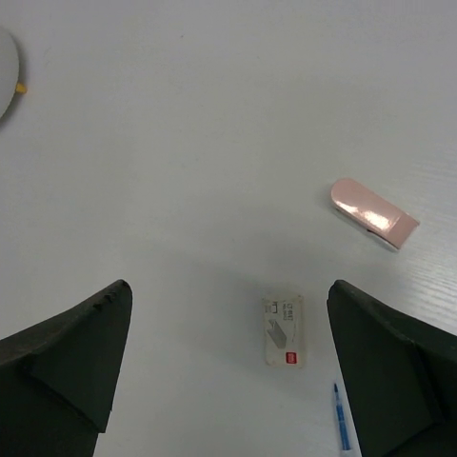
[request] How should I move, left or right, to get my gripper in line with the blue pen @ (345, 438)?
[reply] right
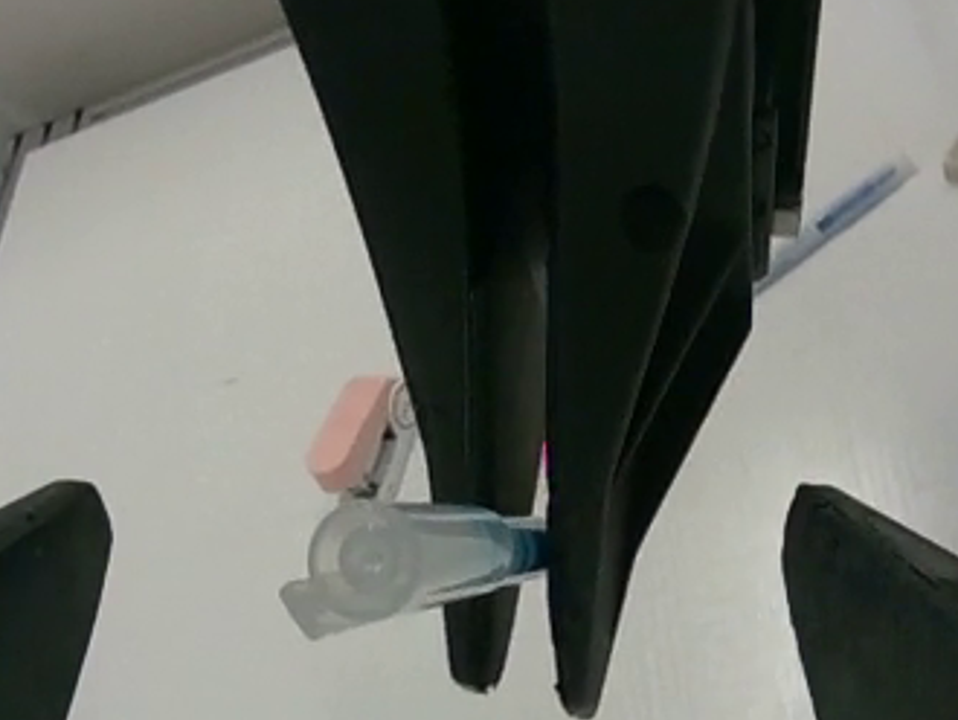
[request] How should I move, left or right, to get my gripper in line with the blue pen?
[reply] right
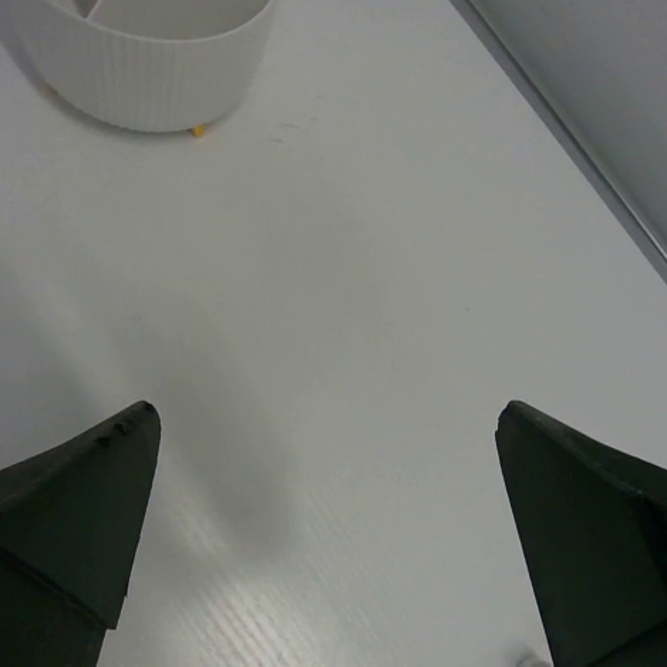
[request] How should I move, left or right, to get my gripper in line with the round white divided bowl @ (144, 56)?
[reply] left
